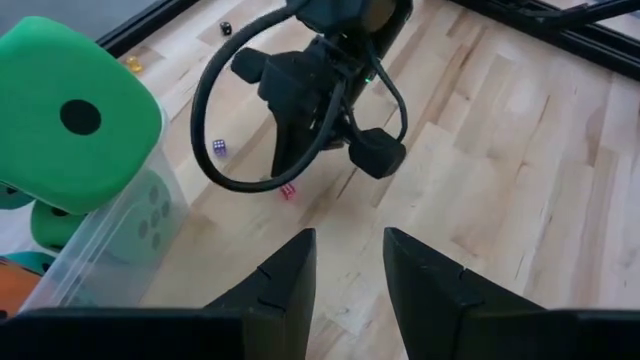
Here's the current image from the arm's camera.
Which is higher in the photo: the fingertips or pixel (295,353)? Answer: In the photo, the fingertips appear higher than pixel (295,353).
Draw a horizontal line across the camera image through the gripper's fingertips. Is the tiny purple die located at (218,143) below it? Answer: No.
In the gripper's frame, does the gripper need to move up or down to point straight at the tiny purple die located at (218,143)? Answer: Move the gripper down.
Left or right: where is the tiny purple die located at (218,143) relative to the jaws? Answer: Should be left.
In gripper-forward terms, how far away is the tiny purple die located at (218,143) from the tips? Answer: About 27.4 cm, forward only.
